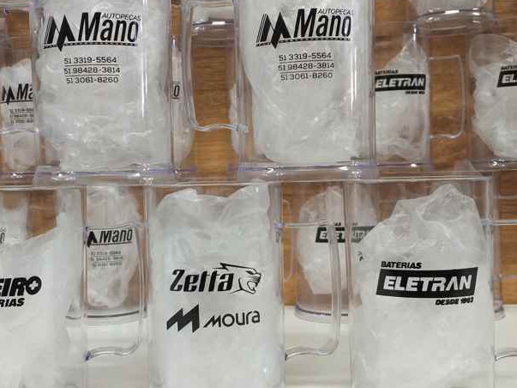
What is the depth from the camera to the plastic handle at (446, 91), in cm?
67.2
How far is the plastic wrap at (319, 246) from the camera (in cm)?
69.4
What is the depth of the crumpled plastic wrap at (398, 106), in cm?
68.7
